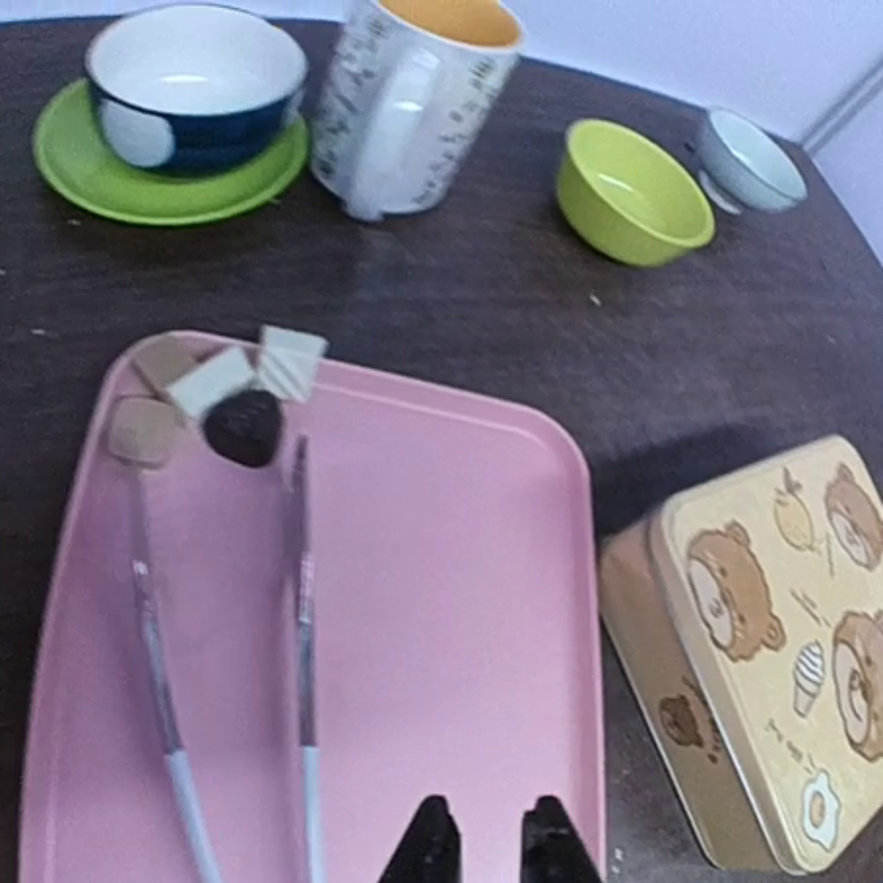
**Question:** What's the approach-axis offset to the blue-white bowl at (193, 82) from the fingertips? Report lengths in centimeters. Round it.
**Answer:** 30 cm.

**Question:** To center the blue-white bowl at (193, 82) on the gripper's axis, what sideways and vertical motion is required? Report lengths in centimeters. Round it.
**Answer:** Left by 17 cm and up by 17 cm.

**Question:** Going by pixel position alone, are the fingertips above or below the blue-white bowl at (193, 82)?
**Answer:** Below.

